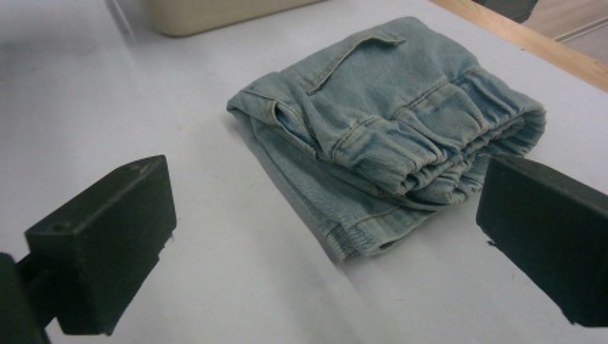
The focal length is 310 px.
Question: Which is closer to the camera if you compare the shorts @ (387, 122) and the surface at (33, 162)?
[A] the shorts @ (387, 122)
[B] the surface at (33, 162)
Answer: A

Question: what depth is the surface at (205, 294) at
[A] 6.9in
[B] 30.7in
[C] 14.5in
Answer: A

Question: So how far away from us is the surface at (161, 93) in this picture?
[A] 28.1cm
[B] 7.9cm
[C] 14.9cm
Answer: A

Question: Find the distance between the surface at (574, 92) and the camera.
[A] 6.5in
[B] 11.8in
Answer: B

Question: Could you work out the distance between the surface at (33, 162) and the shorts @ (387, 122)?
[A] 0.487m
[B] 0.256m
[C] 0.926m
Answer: B

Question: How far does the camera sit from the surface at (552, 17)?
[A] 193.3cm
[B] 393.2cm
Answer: A

